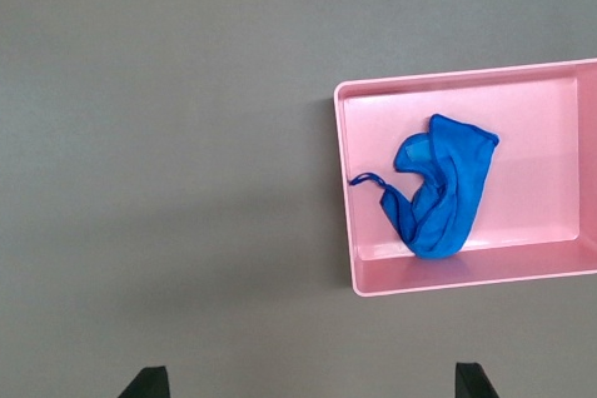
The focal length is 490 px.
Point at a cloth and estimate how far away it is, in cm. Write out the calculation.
Position in the image: (451, 154)
Endpoints: (394, 225), (493, 134)
Span in the image = √((493 - 394)² + (225 - 134)²) = 134 px
True span ≈ 17.2 cm
Distance = focal length × true span / span in the image = 490 × 17.2 / 134 = 62.9 cm
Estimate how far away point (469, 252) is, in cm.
64.7
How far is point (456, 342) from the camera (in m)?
0.675
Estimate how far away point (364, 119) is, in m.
0.620
